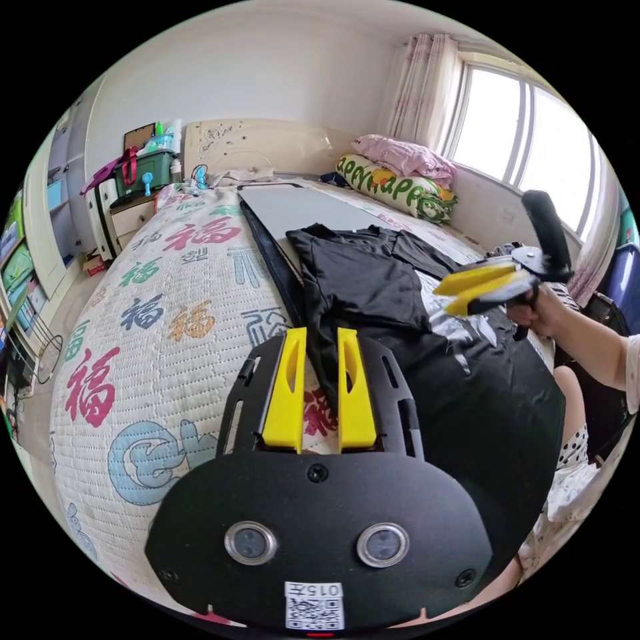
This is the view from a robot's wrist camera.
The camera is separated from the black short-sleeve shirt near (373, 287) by 43.2 cm.
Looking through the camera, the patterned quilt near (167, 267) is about 42.7 cm away.
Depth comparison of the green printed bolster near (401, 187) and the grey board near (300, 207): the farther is the green printed bolster.
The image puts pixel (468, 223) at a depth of 160.8 cm.
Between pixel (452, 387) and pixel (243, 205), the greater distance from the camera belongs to pixel (243, 205).
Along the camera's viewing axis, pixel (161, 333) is 28.3 cm out.
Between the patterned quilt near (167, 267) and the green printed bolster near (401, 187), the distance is 198.4 cm.
